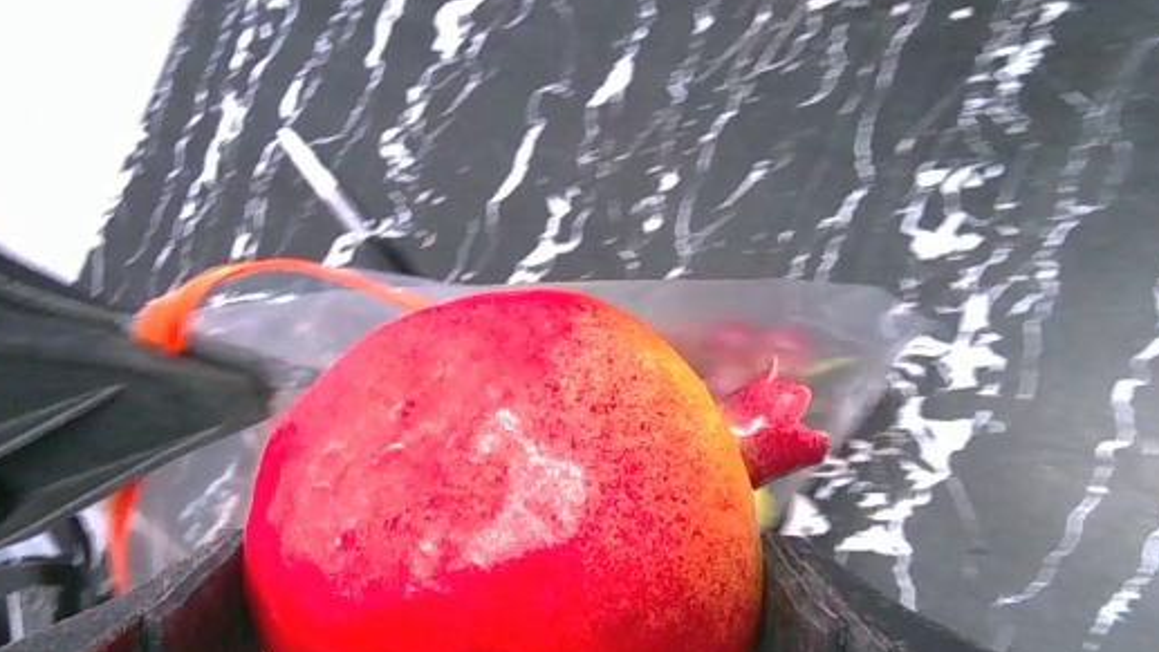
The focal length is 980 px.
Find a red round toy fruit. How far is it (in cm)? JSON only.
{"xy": [505, 536], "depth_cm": 10.9}
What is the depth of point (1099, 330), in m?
0.372
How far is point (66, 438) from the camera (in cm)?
24.2
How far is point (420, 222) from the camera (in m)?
0.556
